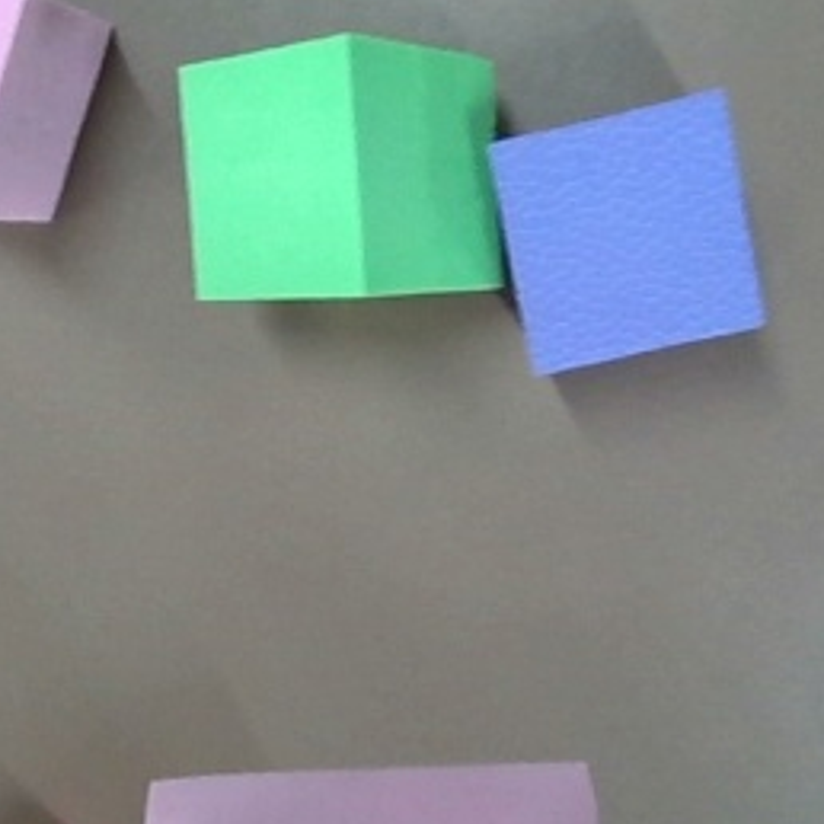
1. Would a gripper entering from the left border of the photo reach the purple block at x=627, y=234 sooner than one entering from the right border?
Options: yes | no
no
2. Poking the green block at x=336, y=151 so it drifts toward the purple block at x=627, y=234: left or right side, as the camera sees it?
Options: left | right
left
